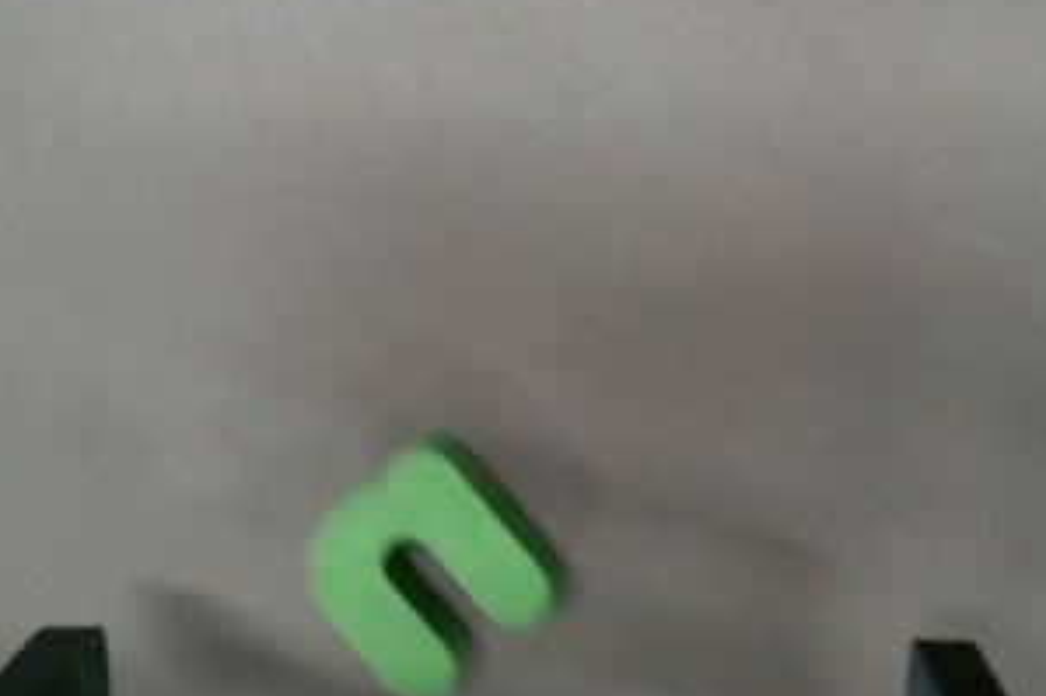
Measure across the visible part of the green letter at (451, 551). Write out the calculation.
Real size ≈ 2.5 cm
Endpoints: (344, 641), (513, 500)
Size in pixels = √((513 - 344)² + (641 - 500)²) = 220 px
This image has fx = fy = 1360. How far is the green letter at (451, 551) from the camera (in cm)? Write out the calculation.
Distance = focal length × real size / size in pixels = 1360 × 2.5 / 220 = 15.5 cm
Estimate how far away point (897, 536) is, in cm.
16.0
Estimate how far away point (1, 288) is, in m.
0.161
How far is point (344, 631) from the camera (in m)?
0.156
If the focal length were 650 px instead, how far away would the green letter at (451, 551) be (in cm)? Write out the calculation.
Distance = focal length × real size / size in pixels = 650 × 2.5 / 220 = 7.4 cm
